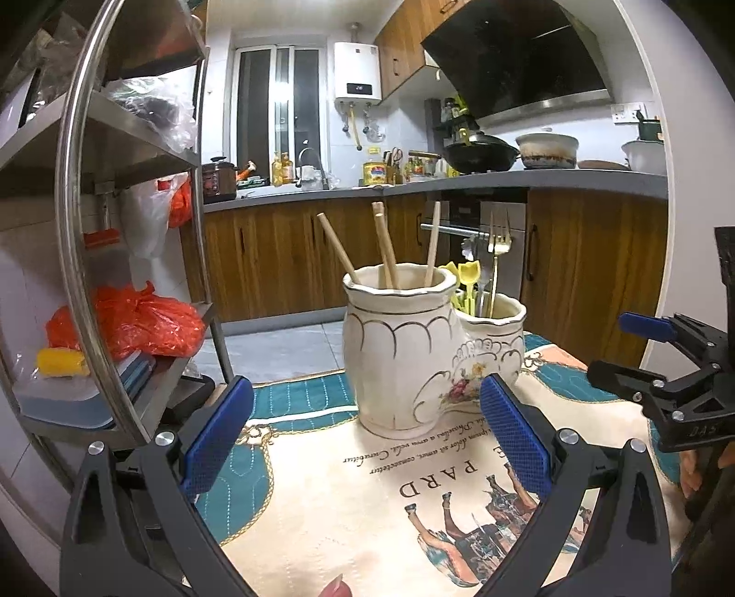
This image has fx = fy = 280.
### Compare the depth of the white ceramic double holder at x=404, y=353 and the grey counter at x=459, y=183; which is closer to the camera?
The white ceramic double holder.

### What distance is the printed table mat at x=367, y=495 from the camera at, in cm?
~16.5 cm.

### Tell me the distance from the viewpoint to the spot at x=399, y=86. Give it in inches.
~56.9 in.

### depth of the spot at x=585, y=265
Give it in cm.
~48.0 cm.

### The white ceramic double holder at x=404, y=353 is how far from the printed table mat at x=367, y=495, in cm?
~10.6 cm.

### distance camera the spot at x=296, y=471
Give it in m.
~0.185 m.

